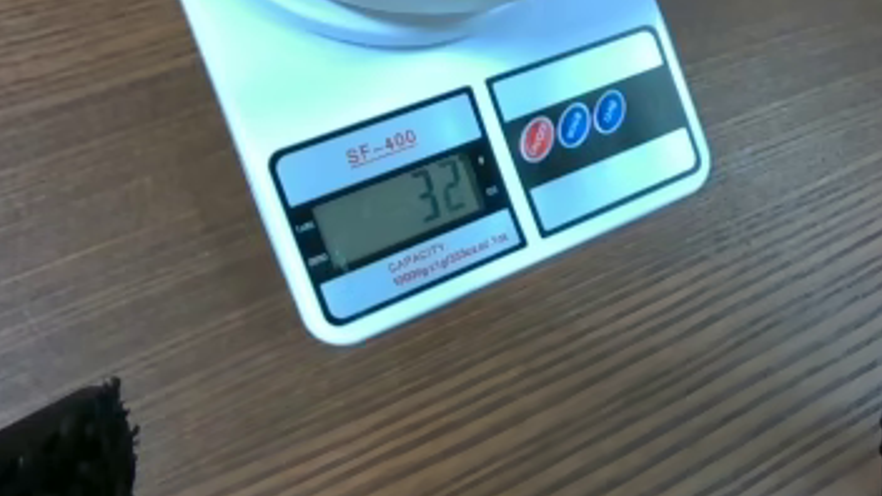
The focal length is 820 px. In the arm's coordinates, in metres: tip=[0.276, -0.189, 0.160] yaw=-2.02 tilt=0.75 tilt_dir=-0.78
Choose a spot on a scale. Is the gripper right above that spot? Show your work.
Scale: pixel (457, 139)
Where the gripper would land: (365, 380)
Offset right in the image ≈ 0.022 m
Offset up in the image ≈ 0.076 m
Image right, in the arm's axes = (cos(yaw), sin(yaw)) = (cos(-2.02), sin(-2.02)) = (-0.434, -0.901)
Image up, in the arm's axes = (-sin(yaw), cos(yaw)) = (0.901, -0.434)
Move = offset right · image right + offset up · image up = 0.022 · (-0.434, -0.901) + 0.076 · (0.901, -0.434) = (0.059, -0.053) m
Goal = tip + move = (0.276, -0.189) + (0.059, -0.053) = (0.335, -0.242) m
Length of the move = √(0.059² + (-0.053)²) = 0.079 m
Lined up (within 0.02 m)? 0.079 ≥ 0.02, so no
